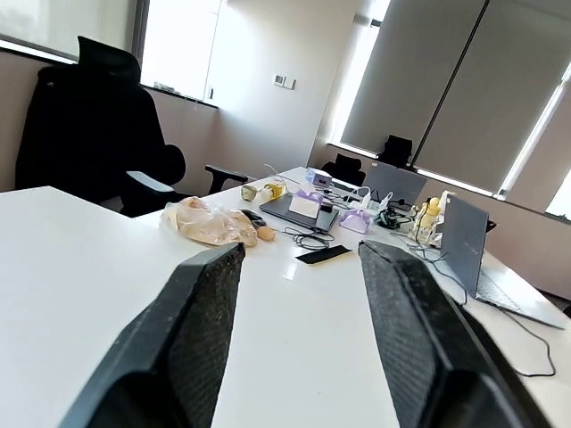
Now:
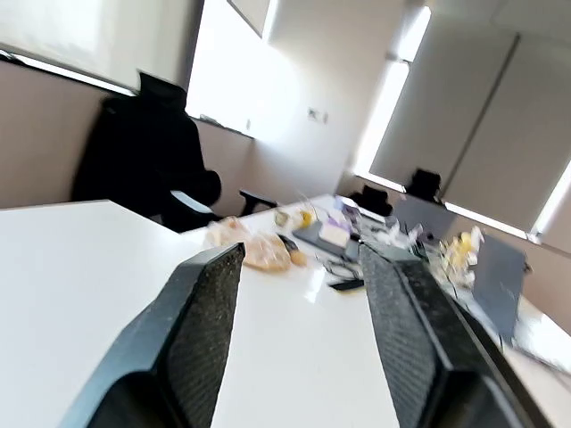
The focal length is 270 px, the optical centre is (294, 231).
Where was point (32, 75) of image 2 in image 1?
out of view
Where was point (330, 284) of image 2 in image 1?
[300, 257]
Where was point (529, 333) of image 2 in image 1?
[493, 285]
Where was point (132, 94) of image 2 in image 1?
[72, 62]
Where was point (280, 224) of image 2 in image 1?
[247, 199]
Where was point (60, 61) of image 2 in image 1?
out of view
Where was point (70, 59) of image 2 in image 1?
[0, 28]
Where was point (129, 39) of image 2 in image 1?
[64, 0]
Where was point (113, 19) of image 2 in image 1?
out of view
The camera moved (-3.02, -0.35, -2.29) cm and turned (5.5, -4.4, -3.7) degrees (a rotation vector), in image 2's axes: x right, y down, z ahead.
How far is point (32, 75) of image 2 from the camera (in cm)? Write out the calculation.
In image 1: out of view, so can't triangulate
Depth by eye: about 89.4 cm
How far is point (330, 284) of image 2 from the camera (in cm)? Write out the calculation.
In image 1: (300, 257)
Lens distortion: small
Without the rotation = (300, 257) rotated by (-5.5, 4.4, 3.7) degrees = (318, 285)
Shift in x = 318 - 330 = -12 px
Pixels from centre = 318 - 294 = 24 px
Depth = (focal length * move right - pixels from centre * move ahead) / shift = (270 * (-3.02) - 24 * (-2.29)) / (-12) = (-815.4 - (-54.96)) / (-12) = -760.44 / (-12) = 63.4 cm
